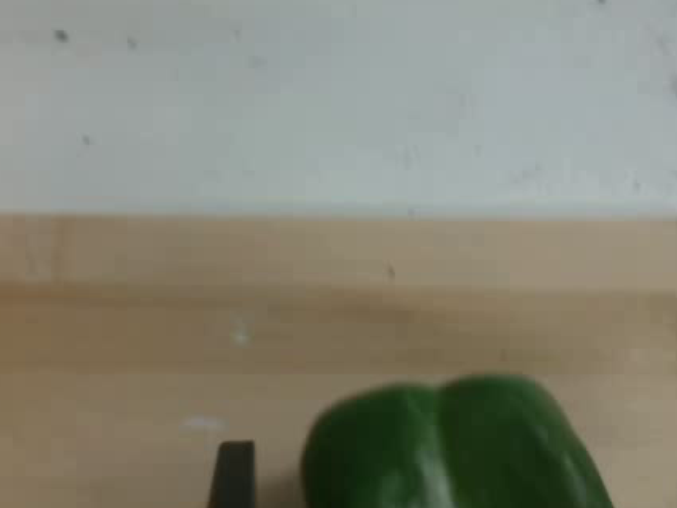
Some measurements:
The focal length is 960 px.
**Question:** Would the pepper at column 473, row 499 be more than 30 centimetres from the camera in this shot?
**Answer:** no

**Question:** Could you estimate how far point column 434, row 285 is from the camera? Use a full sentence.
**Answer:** From the viewpoint of this photo, point column 434, row 285 is 27.7 centimetres away.

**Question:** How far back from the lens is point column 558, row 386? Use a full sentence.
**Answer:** In this image, the depth of point column 558, row 386 is roughly 26.9 centimetres.

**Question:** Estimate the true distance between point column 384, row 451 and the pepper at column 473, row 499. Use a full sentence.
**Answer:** The 3D distance between point column 384, row 451 and the pepper at column 473, row 499 comes to 2.0 centimetres.

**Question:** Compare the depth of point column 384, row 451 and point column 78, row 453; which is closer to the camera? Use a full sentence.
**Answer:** Of the two, point column 384, row 451 and point column 78, row 453, the one nearest the camera is point column 384, row 451.

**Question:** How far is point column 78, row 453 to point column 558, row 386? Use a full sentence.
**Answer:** The distance from point column 78, row 453 to point column 558, row 386 is 13.1 centimetres.

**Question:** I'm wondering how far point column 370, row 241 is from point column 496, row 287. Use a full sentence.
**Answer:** The distance from point column 496, row 287 to point column 370, row 241 is 3.8 centimetres.

